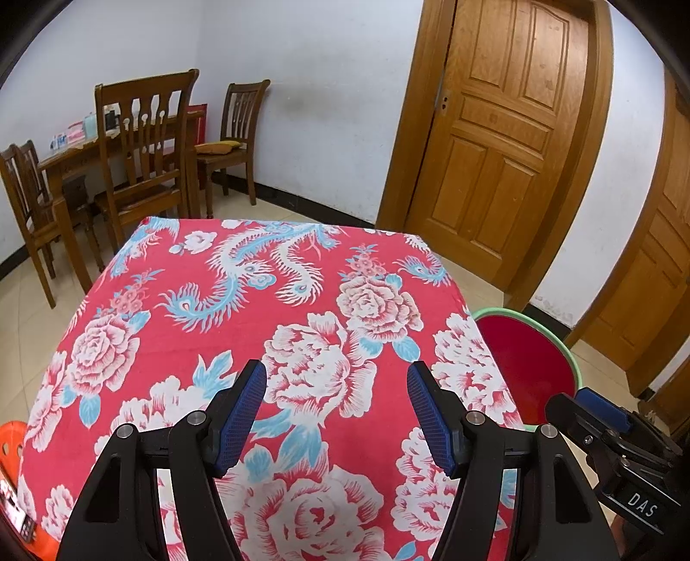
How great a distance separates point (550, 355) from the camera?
37.7 cm

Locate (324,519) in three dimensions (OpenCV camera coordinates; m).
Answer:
(-0.011, 0.171, 0.150)

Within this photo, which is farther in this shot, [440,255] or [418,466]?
[440,255]

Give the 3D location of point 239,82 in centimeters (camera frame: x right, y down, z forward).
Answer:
(-74.1, -159.2, 141.3)

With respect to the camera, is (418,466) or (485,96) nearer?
(418,466)

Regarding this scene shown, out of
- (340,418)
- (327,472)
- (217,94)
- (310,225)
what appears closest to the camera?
(327,472)

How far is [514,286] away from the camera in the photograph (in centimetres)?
129.9

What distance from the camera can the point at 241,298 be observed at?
31.5cm

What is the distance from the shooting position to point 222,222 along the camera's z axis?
452 mm

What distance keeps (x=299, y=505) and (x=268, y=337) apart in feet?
0.57

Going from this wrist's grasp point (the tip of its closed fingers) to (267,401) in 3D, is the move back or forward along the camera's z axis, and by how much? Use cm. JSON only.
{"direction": "forward", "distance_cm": 9.1}

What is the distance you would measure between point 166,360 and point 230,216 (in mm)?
1624

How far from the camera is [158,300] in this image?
0.29 metres

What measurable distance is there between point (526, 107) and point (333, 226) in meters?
1.36

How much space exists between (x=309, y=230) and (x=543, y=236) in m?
1.27

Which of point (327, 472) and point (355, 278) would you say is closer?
point (327, 472)

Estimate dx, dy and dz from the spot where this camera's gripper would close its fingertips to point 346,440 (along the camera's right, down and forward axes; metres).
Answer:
(0.007, 0.090, 0.075)

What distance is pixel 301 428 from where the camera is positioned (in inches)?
8.21

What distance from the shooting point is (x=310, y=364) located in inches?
10.30

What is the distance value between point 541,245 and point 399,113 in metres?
0.98

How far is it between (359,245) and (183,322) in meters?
0.31

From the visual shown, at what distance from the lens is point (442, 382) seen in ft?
0.87

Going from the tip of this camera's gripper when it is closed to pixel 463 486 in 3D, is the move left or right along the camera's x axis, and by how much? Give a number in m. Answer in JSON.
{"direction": "right", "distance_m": 0.031}

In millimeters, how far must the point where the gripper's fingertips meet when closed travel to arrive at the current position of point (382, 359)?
160

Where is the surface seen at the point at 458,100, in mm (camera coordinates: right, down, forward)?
(666, -1090, 1083)

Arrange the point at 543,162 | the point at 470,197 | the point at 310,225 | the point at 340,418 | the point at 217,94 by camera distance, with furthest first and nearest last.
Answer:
the point at 217,94 → the point at 470,197 → the point at 543,162 → the point at 310,225 → the point at 340,418

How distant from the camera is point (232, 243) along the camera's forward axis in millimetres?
404
